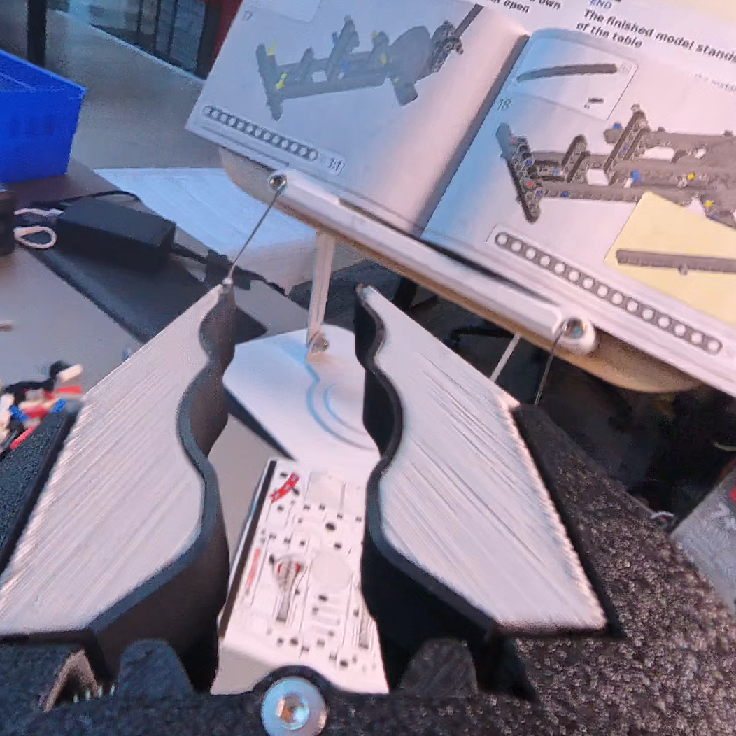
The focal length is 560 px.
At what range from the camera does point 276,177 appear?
34.4 centimetres

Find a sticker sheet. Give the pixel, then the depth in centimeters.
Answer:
(301, 571), 31.9 centimeters

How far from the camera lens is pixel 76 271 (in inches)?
18.87

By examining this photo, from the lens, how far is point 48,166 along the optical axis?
1.991ft

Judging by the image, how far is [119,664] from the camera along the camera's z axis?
0.063 m

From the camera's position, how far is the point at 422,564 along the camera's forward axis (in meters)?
0.072

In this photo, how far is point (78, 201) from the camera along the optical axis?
0.534 metres

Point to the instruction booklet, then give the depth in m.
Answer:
(530, 143), 0.304 m

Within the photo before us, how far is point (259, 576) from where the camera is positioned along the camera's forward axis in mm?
307

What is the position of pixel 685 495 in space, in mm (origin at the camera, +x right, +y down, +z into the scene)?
(923, 372, 1831)

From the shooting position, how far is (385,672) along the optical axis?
28.1 cm
